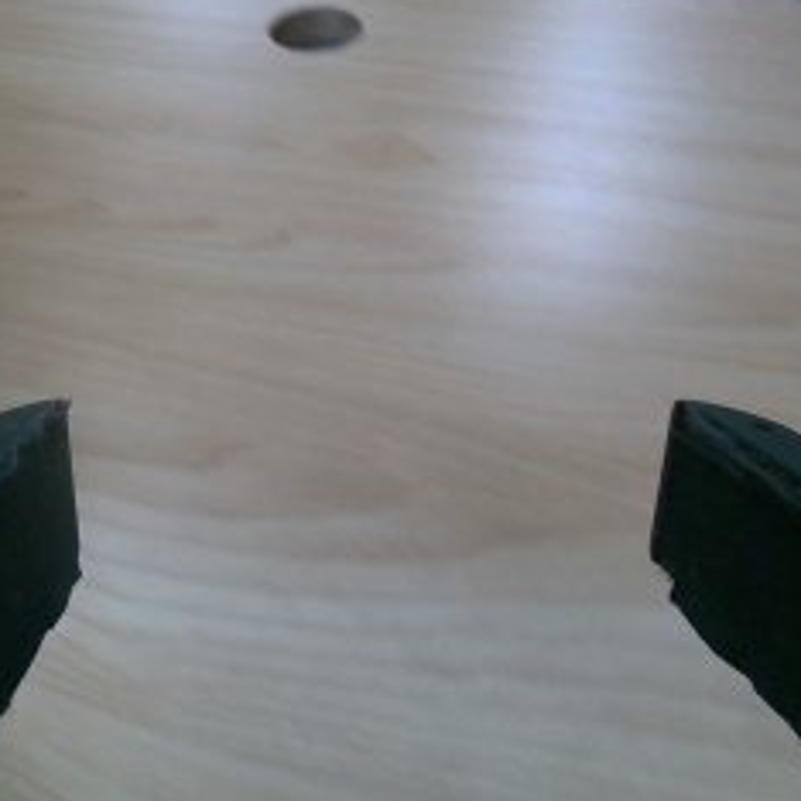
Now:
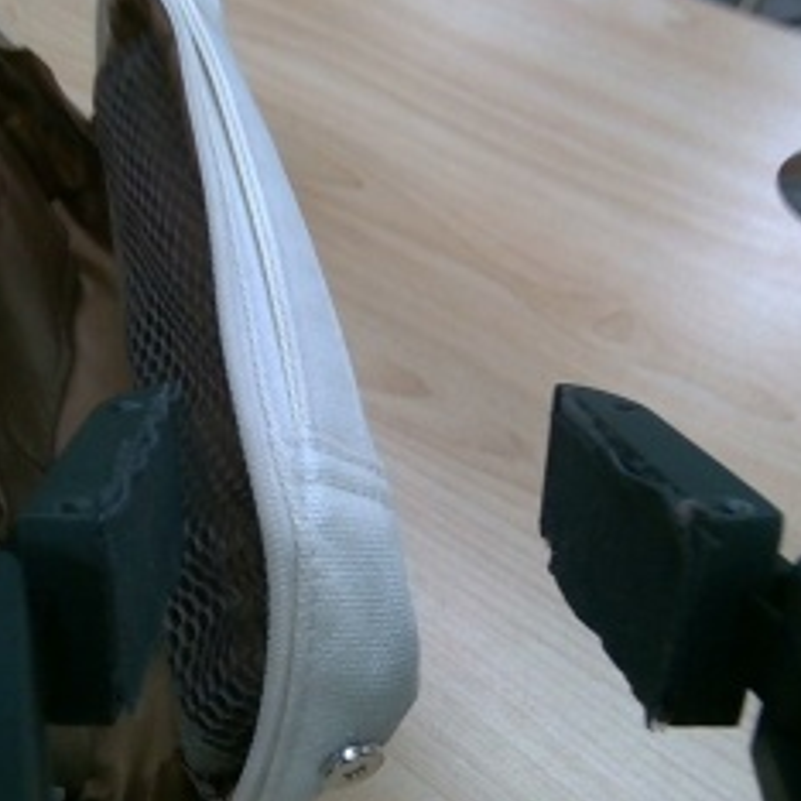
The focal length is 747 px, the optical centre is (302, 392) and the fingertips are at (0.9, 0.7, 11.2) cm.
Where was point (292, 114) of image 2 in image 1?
out of view
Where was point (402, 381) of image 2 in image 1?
[5, 195]
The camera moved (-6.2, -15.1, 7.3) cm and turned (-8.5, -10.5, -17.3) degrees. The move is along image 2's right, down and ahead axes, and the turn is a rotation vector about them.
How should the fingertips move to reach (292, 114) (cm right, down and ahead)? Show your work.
In image 1: out of view, so can't triangulate
Depth by eye ≈ 30.2 cm
Right of the camera = (x - centre x) · depth / focal length = (292 - 302) · 30.2 / 747 = -0.4 cm
Down from the camera = (y - centre y) · depth / focal length = (114 - 392) · 30.2 / 747 = -11.2 cm
From the fingertips = (right, down, depth) - fingertips = (-0.4, -11.2, 30.2) - (0.9, 0.7, 11.2) = (-1.3, -11.9, 19.0) cm
Would the fingertips close on that exact spot? no
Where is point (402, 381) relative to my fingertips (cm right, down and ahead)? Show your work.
In image 1: (5, 195)
Lens distortion: small
Corrected for the turn = (5, 195) rotated by (8.5, 10.5, 17.3) degrees = (228, 23)
Parallax in y = 23 - 381 = -358 px
Pixels from centre = 23 - 392 = -369 px
Depth = (focal length · move down - pixels from centre · move ahead) / parallax = (747 · (-15.1) - (-369) · 7.3) / (-358) = (-11279.7 - (-2693.7)) / (-358) = -8586 / (-358) = 24.0 cm
Right of the camera = (x - centre x) · depth / focal length = (402 - 302) · 24.0 / 747 = 3.2 cm
Down from the camera = (y - centre y) · depth / focal length = (381 - 392) · 24.0 / 747 = -0.4 cm
From the fingertips = (right, down, depth) - fingertips = (3.2, -0.4, 24.0) - (0.9, 0.7, 11.2) = (2.3, -1.1, 12.8) cm
Would the fingertips close on that exact spot? no
